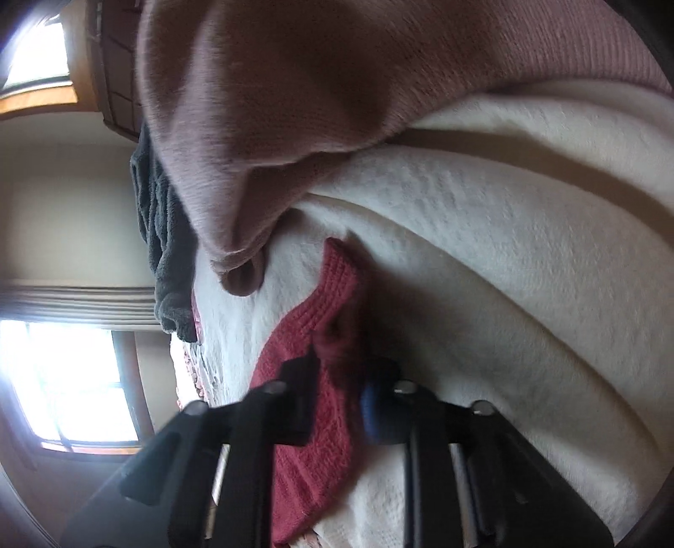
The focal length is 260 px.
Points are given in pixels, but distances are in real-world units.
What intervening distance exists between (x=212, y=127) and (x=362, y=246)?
84mm

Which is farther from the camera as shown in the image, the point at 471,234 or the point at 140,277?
the point at 140,277

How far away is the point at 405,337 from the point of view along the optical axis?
0.106 metres

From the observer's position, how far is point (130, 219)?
1.352 meters

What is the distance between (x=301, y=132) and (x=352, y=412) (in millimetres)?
118

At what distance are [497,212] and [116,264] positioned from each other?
6.574 feet

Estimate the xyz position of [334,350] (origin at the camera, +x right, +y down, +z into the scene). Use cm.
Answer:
(-0.2, 3.1, 10.8)

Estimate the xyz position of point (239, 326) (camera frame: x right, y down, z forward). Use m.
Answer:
(-0.101, 0.050, 0.248)

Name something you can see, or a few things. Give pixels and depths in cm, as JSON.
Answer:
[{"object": "red cloth", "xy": [303, 455], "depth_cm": 14.1}, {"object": "pink garment", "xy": [320, 84], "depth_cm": 6.3}]

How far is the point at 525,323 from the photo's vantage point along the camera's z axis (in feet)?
0.219

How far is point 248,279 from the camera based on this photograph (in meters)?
0.206

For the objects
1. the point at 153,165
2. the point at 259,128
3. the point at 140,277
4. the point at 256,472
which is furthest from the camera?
the point at 140,277

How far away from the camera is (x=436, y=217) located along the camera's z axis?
0.264ft

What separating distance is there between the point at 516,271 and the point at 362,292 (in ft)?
0.232

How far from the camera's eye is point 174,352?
1.109 m

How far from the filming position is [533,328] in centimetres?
6.5

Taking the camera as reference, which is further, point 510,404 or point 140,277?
point 140,277

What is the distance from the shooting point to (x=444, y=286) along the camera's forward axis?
0.298 ft
